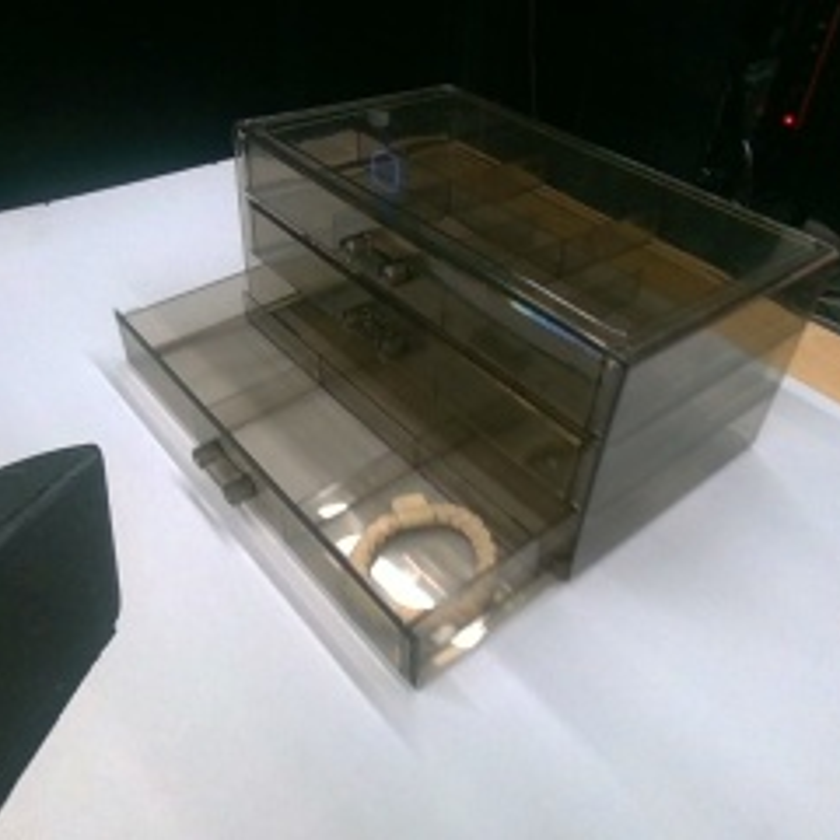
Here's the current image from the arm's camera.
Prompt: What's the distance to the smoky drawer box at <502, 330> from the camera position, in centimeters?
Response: Depth: 26.3 centimeters.

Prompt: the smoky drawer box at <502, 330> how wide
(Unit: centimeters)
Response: Probably around 22.7 centimeters.

